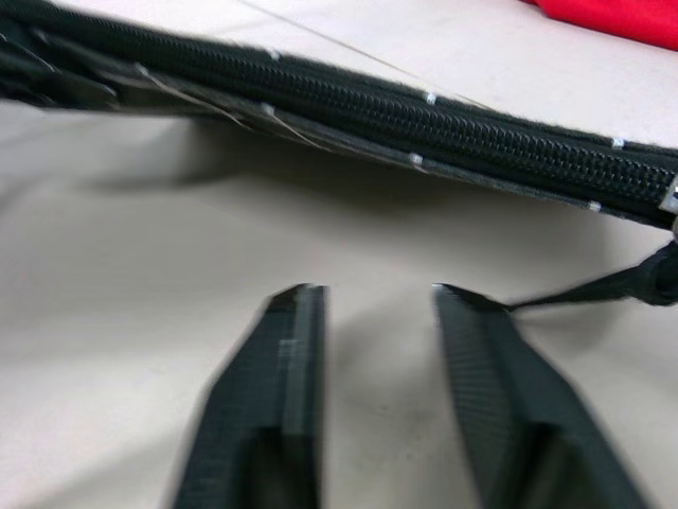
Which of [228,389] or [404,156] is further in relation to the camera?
[404,156]

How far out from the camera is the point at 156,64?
0.347 ft

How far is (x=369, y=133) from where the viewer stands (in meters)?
0.103

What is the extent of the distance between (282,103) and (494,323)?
7.4 centimetres

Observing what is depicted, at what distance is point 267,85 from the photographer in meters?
0.106

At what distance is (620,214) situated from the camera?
0.094 metres

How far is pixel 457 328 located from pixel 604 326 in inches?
1.99

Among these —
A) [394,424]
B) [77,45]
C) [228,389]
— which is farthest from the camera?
[77,45]

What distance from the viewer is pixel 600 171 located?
0.090 meters

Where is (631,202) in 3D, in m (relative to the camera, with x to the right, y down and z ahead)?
(0.065, -0.011, 0.090)

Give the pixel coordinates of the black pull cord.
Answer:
(624,284)

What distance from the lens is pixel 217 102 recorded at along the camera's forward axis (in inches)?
4.70

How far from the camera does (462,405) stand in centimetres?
8.0

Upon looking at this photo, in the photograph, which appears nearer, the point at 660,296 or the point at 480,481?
the point at 480,481

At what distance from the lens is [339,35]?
309 mm

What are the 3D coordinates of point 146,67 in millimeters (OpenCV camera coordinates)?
(-48, -48, 107)

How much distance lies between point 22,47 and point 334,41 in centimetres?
23.1

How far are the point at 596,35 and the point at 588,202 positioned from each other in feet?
1.042
